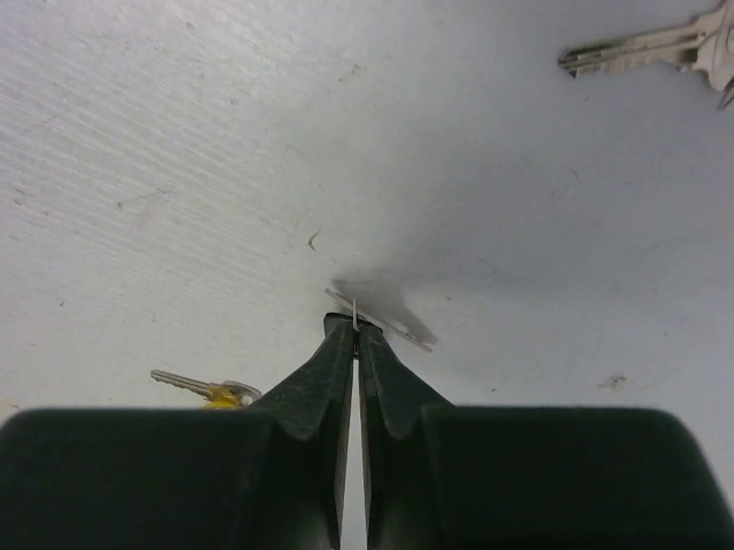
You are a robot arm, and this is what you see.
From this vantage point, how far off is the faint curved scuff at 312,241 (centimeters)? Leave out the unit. 15.5
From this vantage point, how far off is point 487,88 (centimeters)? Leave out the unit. 11.6
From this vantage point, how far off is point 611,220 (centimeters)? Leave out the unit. 14.1
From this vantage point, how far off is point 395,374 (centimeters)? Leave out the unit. 9.5
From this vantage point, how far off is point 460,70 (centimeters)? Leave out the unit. 11.4
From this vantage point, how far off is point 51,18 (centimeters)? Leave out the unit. 11.2
